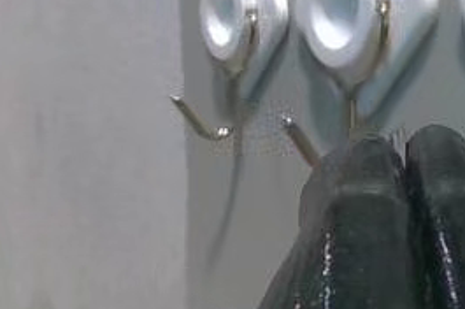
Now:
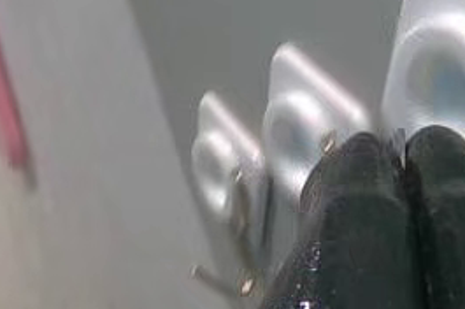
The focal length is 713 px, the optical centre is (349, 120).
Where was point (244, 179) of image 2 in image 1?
[259, 24]
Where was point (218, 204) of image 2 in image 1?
[218, 41]
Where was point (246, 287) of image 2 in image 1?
[222, 131]
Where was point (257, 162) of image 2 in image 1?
[280, 9]
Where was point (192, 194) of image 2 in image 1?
[184, 23]
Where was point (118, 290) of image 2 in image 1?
[52, 104]
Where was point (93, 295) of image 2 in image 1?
[19, 103]
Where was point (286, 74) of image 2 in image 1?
out of view
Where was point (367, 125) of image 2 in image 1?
out of view
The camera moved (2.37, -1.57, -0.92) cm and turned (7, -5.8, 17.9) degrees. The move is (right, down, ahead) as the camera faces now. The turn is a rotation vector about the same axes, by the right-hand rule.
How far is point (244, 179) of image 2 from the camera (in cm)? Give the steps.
Same point in image 1: (259, 24)
Lens distortion: small
Corrected for the turn = (259, 24) rotated by (-7, 5.8, -17.9) degrees = (320, 131)
Parallax in x = 320 - 244 = 76 px
Pixels from centre = 320 - 349 = -29 px
Depth = (focal length * move right - pixels from centre * move ahead) / parallax = (713 * 2.37 - (-29) * (-0.92)) / 76 = (1689.81 - 26.68) / 76 = 1663.13 / 76 = 21.9 cm
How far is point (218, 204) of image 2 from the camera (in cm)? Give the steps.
Same point in image 1: (218, 41)
Lens distortion: small
Corrected for the turn = (218, 41) rotated by (-7, 5.8, -17.9) degrees = (287, 160)
Parallax in x = 287 - 218 = 69 px
Pixels from centre = 287 - 349 = -62 px
Depth = (focal length * move right - pixels from centre * move ahead) / parallax = (713 * 2.37 - (-62) * (-0.92)) / 69 = (1689.81 - 57.04) / 69 = 1632.77 / 69 = 23.7 cm
